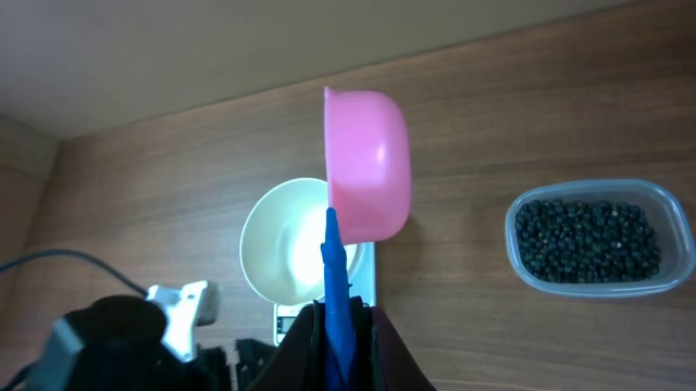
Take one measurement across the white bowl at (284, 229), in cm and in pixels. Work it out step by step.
Actual span ≈ 16.0 cm
Edge pixels: (280, 303), (286, 182)
Apparent span = √((286 - 280)² + (303 - 182)²) = 121 px
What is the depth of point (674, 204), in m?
0.344
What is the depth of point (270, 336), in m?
0.528
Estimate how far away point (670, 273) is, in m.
0.340
